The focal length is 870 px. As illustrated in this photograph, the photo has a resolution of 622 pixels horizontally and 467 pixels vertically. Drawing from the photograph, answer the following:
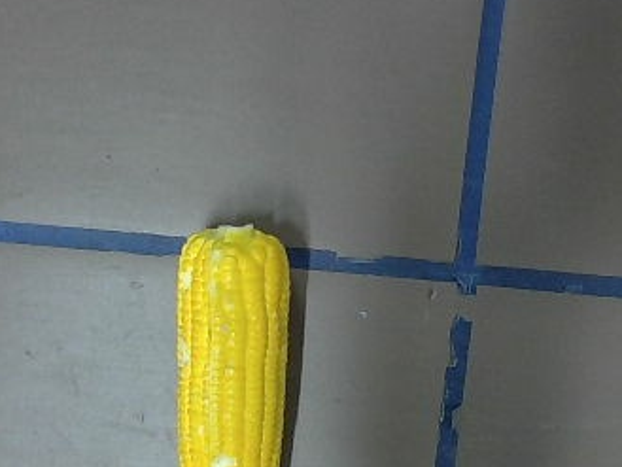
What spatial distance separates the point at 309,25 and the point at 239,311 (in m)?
0.138

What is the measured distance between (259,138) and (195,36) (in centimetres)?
5.5

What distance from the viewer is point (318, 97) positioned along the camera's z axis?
41.7 centimetres

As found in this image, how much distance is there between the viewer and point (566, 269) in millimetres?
422

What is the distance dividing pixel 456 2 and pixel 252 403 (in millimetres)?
207

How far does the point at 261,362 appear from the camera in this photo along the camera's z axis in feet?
1.274

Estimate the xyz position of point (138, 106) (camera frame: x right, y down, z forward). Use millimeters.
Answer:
(-81, -59, 419)

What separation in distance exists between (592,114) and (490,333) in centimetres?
11.5

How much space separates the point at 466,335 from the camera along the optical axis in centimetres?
42.6

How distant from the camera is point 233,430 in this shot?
39.0 centimetres

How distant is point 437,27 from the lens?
41.3 centimetres

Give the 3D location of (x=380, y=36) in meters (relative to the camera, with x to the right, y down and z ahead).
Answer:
(0.033, -0.091, 0.414)

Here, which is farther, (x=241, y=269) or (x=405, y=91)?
(x=405, y=91)

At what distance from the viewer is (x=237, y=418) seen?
0.389 metres

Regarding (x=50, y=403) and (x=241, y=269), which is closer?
(x=241, y=269)

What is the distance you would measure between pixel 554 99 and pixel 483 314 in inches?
4.26

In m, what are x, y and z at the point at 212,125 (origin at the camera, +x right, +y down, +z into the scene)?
(-0.046, -0.051, 0.420)

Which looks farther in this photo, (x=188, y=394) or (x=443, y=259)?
(x=443, y=259)

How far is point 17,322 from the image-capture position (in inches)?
16.94

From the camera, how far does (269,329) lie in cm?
38.9

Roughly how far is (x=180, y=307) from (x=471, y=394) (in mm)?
150
